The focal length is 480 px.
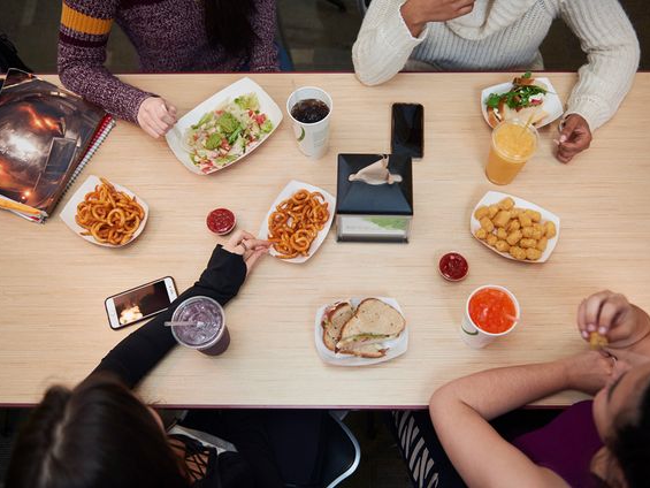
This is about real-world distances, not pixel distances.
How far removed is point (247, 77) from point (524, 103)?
94 centimetres

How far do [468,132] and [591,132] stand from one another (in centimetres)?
38

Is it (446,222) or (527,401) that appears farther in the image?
(446,222)

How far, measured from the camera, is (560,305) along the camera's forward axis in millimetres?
1359

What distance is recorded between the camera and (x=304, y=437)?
1421 millimetres

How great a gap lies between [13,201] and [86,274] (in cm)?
35

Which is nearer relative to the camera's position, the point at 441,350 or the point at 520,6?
the point at 441,350

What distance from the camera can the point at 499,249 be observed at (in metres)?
1.39

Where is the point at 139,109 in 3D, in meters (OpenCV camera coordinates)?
(-0.60, -0.43, 1.55)

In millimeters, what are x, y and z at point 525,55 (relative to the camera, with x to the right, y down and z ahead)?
(751, -706, 1811)

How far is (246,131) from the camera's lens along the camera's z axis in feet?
5.26

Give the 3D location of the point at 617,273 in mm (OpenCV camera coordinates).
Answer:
(843, 85, 1395)

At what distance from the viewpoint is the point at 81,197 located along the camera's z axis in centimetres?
151

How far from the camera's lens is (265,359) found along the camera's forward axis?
4.32ft

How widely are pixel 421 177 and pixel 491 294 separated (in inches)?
17.8

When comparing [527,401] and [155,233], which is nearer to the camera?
[527,401]

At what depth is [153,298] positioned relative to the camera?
4.60 feet

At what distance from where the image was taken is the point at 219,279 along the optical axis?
4.37ft

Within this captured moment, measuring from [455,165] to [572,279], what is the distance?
19.3 inches

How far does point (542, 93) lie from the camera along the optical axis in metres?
1.59

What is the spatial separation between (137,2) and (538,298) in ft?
5.16
